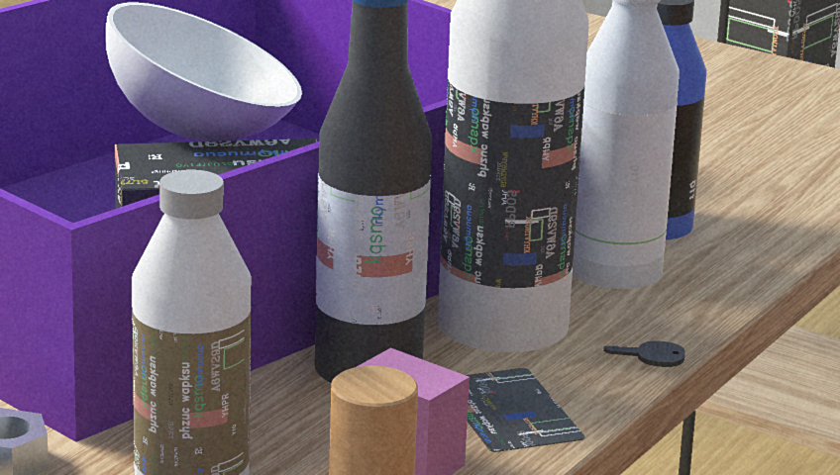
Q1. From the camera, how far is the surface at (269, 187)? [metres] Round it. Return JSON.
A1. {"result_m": 1.3}

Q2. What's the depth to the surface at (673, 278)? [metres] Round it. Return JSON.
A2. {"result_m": 1.5}

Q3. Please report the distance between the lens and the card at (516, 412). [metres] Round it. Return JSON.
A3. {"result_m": 1.3}

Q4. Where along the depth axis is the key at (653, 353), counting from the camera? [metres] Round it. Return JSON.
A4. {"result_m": 1.4}

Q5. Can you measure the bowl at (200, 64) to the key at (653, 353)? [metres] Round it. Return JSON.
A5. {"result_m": 0.3}

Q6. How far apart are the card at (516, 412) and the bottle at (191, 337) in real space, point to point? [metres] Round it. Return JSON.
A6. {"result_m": 0.2}

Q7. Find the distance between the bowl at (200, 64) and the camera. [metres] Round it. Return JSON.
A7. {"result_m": 1.5}

